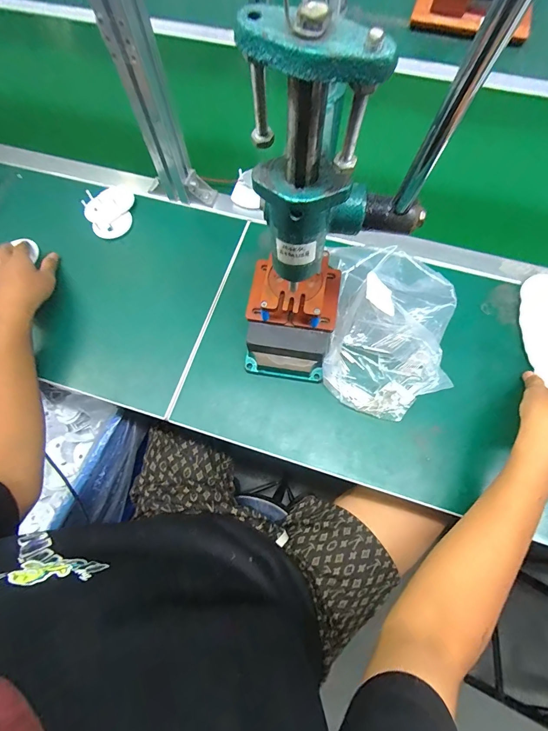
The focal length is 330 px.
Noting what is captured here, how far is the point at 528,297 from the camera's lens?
470 millimetres

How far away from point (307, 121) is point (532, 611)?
141.9 centimetres

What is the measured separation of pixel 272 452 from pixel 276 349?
0.133 metres

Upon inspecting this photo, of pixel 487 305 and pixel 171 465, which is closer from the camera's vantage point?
pixel 487 305

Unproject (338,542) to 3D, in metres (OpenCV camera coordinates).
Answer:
(0.106, 0.289, 0.537)

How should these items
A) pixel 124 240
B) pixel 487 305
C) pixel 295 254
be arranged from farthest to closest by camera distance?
1. pixel 124 240
2. pixel 487 305
3. pixel 295 254

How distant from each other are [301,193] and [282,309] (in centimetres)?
17.1

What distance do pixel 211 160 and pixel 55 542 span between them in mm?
838

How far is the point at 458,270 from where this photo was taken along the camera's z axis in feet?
1.620

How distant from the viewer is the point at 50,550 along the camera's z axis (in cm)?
30.3

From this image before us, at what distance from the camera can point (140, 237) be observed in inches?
21.45

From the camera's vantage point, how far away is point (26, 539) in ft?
0.969

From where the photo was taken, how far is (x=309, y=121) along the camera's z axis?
0.178 meters

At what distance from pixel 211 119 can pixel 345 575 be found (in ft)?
3.080

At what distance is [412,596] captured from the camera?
33.4 cm

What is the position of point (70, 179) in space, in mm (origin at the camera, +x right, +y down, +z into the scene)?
(-353, -322, 568)

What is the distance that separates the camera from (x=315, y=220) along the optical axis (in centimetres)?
23.4

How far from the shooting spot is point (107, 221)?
21.26 inches

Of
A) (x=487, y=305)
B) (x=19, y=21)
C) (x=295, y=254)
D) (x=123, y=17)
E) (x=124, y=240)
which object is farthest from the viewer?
(x=19, y=21)

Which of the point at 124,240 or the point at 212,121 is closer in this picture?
the point at 124,240

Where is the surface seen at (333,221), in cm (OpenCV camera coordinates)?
(4.7, -11.4, 26.0)

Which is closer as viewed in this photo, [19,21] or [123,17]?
[123,17]

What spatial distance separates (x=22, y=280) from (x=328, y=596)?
2.077 ft
